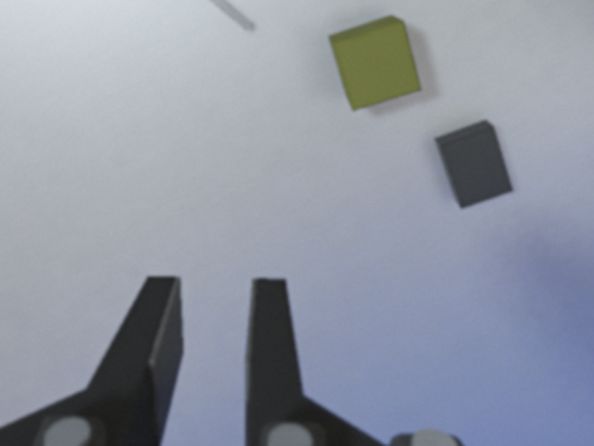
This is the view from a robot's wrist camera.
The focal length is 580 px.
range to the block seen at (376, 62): 0.32 m
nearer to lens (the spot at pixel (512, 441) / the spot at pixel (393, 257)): the spot at pixel (393, 257)
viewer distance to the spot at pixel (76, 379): 0.46 m
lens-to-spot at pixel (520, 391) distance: 0.47 m
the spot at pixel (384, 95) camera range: 0.33 m
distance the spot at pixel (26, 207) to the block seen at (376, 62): 0.26 m
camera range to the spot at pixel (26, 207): 0.40 m
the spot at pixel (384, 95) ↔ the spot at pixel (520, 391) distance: 0.27 m
